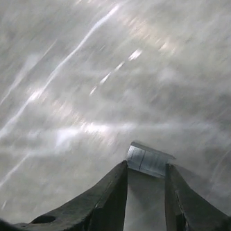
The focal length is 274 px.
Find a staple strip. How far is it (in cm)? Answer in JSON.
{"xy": [150, 158], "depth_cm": 15.0}
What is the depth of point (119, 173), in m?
0.13
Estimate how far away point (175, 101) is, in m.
0.14
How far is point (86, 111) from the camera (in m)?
0.15
